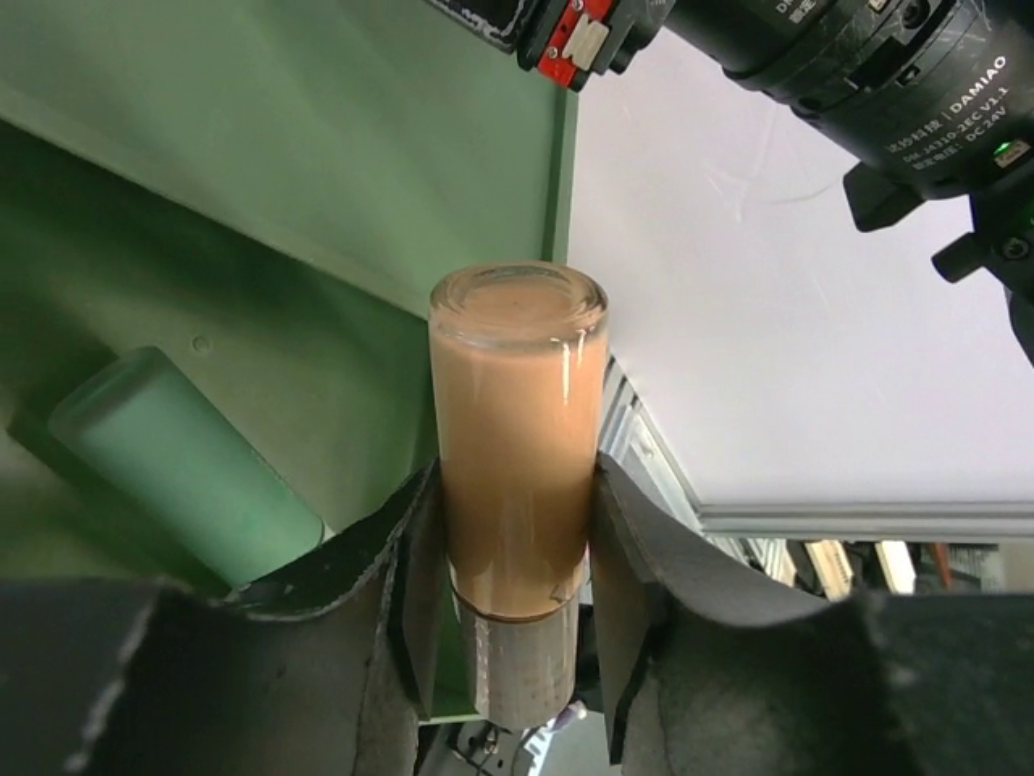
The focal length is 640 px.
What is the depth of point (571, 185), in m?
0.237
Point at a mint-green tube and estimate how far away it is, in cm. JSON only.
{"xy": [183, 461], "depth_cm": 16.3}
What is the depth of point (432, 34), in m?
0.190
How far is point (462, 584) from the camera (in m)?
0.135
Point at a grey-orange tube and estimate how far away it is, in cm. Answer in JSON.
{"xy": [517, 390], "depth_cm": 10.4}
